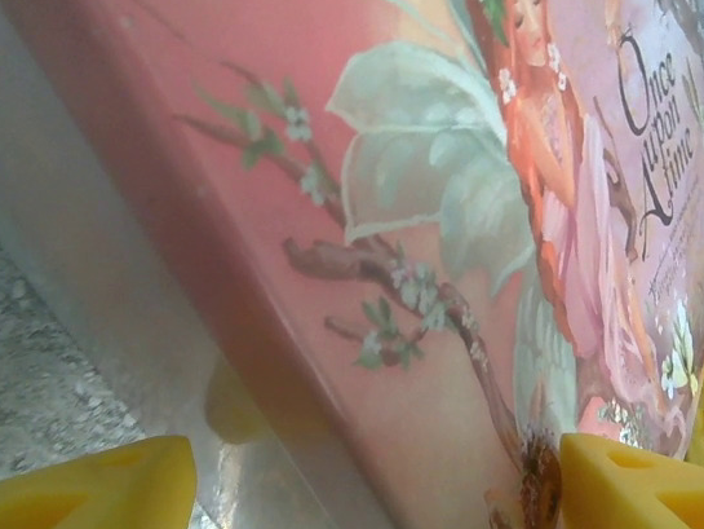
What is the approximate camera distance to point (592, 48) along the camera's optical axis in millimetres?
112

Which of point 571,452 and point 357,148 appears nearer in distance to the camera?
point 357,148

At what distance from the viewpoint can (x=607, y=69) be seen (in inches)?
4.71

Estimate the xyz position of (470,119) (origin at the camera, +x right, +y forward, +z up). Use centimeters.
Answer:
(1.8, 7.6, 2.2)

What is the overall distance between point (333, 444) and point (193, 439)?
47 millimetres

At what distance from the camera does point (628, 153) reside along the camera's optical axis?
0.127m

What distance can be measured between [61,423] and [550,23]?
5.10 inches

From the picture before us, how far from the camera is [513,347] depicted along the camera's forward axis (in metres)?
0.081

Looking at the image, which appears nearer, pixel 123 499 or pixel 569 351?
pixel 123 499

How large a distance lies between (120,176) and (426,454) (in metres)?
0.050

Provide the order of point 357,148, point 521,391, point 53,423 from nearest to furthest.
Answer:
point 357,148 < point 521,391 < point 53,423

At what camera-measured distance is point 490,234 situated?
78 millimetres

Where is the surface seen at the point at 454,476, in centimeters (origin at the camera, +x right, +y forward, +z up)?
(1.4, 6.9, -2.9)

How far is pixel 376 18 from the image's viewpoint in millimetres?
64

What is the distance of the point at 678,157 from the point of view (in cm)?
16.2

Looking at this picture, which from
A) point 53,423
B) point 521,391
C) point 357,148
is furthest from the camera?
point 53,423

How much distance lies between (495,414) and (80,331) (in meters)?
0.082

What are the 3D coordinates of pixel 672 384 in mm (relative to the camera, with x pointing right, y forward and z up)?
(94, 144, -35)

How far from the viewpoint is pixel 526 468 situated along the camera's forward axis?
0.081m

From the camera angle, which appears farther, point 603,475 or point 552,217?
point 552,217

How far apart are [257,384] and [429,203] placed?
0.107ft

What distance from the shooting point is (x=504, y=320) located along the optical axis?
0.079m

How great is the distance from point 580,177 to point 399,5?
0.058m
